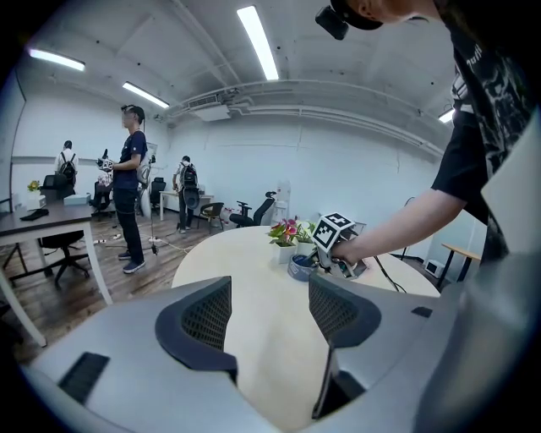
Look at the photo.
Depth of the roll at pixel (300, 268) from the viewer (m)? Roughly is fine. 0.34 metres.
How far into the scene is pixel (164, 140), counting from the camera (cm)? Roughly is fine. 328 centimetres.
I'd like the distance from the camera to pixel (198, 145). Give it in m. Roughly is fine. 3.36 metres.
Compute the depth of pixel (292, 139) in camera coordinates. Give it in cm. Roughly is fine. 277 centimetres.
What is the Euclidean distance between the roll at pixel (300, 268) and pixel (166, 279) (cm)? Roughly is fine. 154 centimetres.
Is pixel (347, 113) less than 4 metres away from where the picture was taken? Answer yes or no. Yes.
